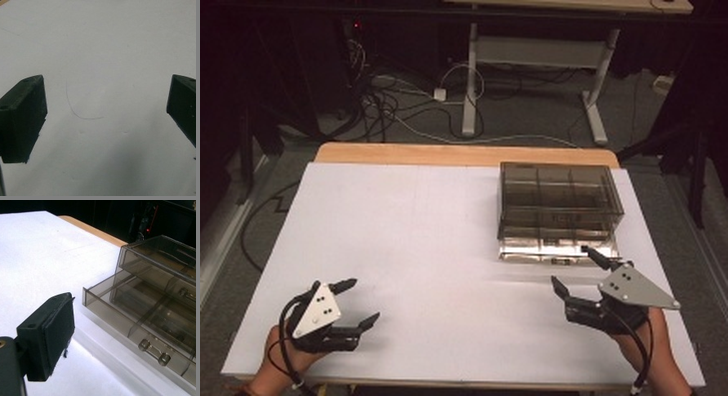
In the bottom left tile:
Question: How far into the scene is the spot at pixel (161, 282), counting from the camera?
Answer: 22.5 cm.

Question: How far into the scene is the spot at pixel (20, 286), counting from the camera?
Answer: 31.4 cm.

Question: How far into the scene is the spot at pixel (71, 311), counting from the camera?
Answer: 9.9 cm.

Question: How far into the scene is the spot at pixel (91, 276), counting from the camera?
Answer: 36.7 cm.

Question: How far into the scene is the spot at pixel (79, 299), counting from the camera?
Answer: 30.6 cm.

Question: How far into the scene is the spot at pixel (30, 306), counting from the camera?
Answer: 27.9 cm.

